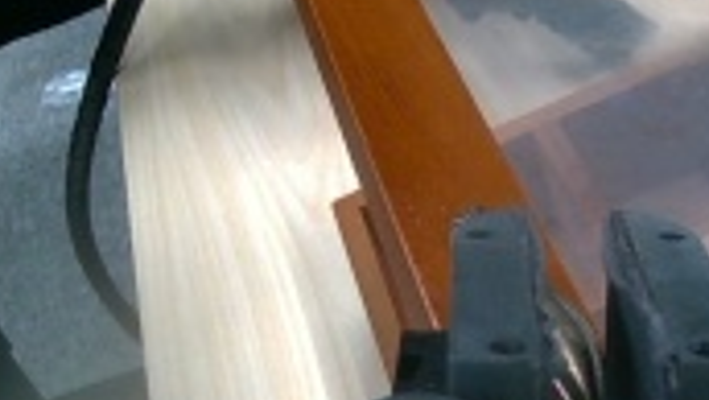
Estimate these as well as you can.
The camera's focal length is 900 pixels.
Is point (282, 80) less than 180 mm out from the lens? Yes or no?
no
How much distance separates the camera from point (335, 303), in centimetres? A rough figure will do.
31 cm
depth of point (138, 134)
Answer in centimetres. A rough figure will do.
41 cm
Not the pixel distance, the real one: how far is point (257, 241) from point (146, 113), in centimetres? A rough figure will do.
11 cm
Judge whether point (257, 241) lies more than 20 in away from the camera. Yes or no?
no
